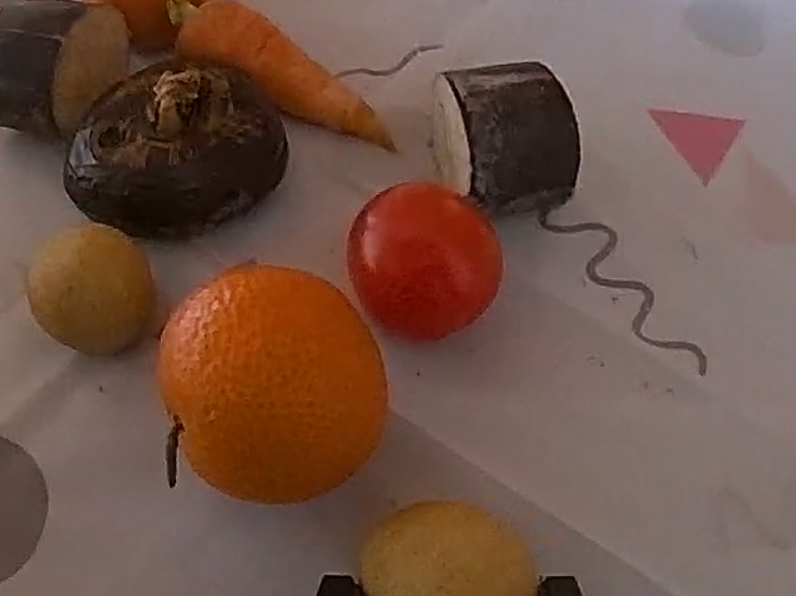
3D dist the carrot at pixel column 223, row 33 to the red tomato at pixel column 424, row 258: 8.2 centimeters
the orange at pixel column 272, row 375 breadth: 3.4 centimeters
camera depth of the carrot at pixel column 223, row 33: 16.2 centimeters
